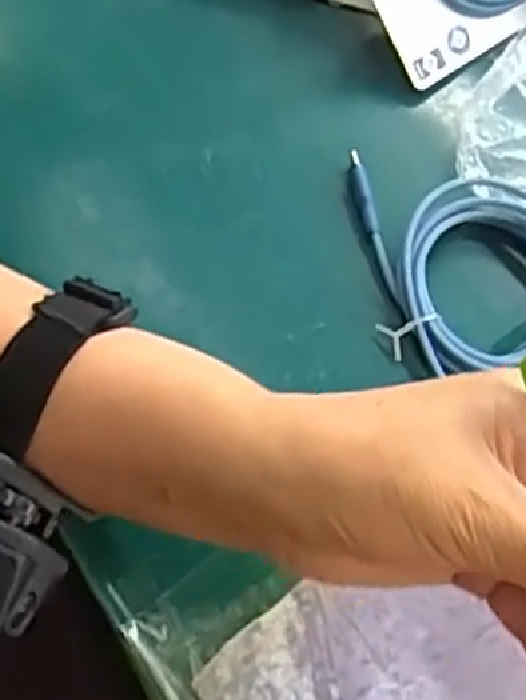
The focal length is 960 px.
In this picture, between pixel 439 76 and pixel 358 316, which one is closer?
pixel 358 316

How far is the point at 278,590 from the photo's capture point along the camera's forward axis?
357 millimetres

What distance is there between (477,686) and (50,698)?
0.514ft

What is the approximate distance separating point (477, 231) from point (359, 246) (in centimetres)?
5.2

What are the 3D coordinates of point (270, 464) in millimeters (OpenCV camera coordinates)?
(2, 31, 265)

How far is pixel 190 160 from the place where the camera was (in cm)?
42.9

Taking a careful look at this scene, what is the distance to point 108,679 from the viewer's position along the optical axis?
14.91 inches

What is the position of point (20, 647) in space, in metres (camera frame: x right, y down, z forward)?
(-0.088, 0.108, 0.373)

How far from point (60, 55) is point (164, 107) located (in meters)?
0.060

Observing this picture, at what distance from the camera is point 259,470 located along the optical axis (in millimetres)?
266

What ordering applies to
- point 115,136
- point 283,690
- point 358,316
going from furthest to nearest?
point 115,136 → point 358,316 → point 283,690

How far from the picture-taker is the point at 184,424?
0.279m

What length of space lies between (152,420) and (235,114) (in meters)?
0.198

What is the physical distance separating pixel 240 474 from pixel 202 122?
8.44 inches

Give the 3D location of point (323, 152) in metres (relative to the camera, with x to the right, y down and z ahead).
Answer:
(0.028, -0.090, 0.430)

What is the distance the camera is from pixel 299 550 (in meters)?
0.275

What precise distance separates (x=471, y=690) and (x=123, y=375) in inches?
6.56

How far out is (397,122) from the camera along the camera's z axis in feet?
1.433

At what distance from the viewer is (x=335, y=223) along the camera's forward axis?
418 mm

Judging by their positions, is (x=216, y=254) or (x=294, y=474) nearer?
(x=294, y=474)

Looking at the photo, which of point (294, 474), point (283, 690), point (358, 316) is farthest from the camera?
point (358, 316)

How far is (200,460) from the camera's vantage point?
0.906 ft
